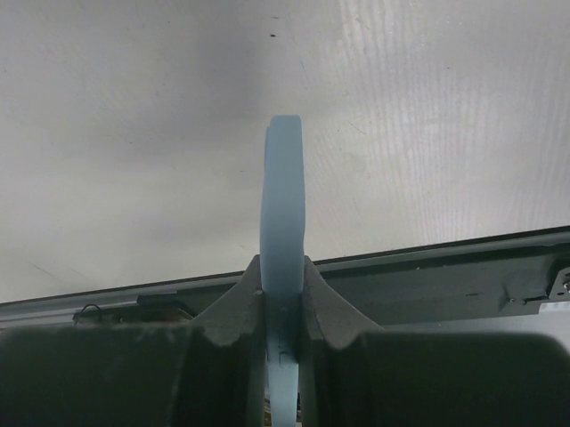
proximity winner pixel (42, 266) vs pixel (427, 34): pixel (427, 34)
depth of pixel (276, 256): 9.2 cm
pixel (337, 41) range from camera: 17.6 cm
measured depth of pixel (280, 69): 19.1 cm
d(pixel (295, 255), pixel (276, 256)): 0.5 cm
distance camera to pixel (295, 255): 9.2 cm
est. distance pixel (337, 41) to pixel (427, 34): 4.4 cm
